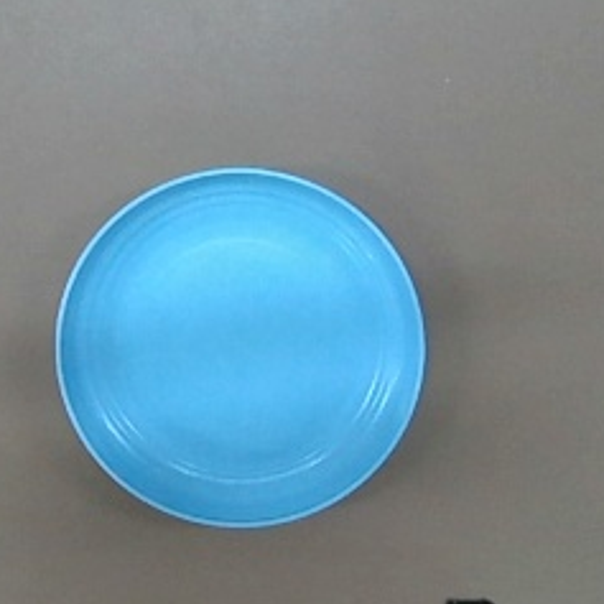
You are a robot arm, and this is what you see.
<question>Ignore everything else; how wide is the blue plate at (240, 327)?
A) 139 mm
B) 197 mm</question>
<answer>B</answer>
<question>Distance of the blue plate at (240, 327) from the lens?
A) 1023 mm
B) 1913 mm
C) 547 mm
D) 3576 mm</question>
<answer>C</answer>
